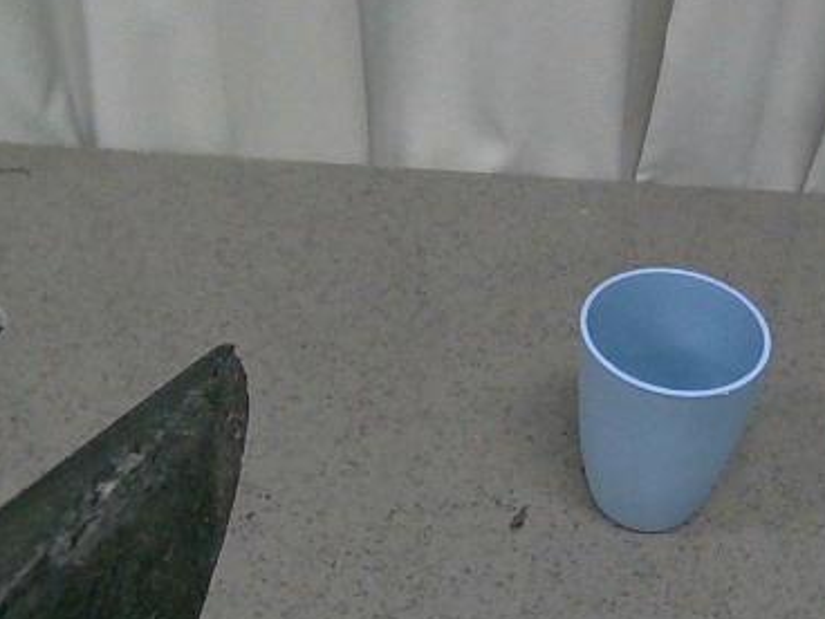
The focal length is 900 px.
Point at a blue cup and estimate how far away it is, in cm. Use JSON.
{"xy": [666, 395], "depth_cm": 34.3}
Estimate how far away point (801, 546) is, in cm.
41.2
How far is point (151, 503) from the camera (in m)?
0.078
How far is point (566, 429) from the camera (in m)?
0.464
